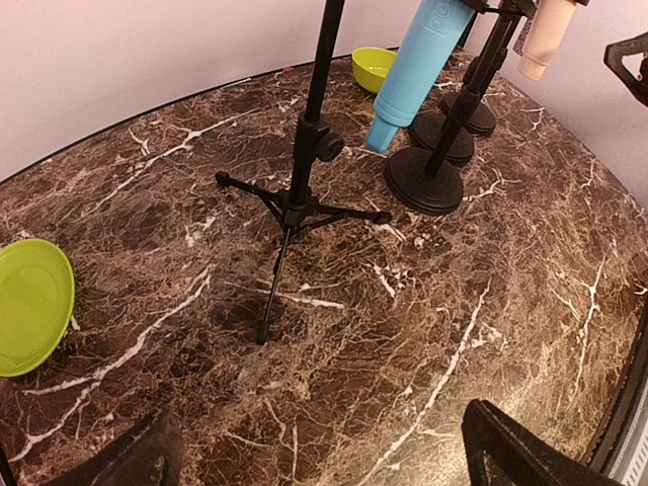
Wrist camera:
> Sweeping your eyes across from the left edge, would the cream microphone be seen after or before the midpoint?
after
> If you push the cream microphone toward the centre of the photo, on which side of it are you, left or right?
right
